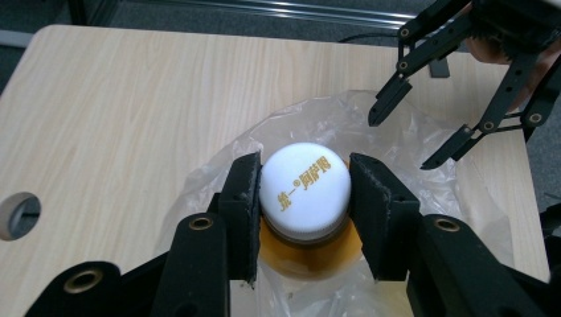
Where the white cap at x=304, y=192 currently is, that's where the plastic bag at x=400, y=136 should go; what's the move in the camera's left/right, up/down and forward/back directions?

110 millimetres left, then 33 millimetres down, then 190 millimetres back

To get the plastic bag at x=400, y=136 over to the bottle, would it have to go right or left in the image?

left

Suppose the plastic bag at x=400, y=136 doesn't move. Would the bottle have to travel farther from the camera or closer to the camera to reach it?

farther

Considering only width, is the bottle too wide to pass between fingers opened to 60 millimetres?

no

Image-space vertical direction of the bottle relative to the white cap at x=304, y=192: up or down?

down

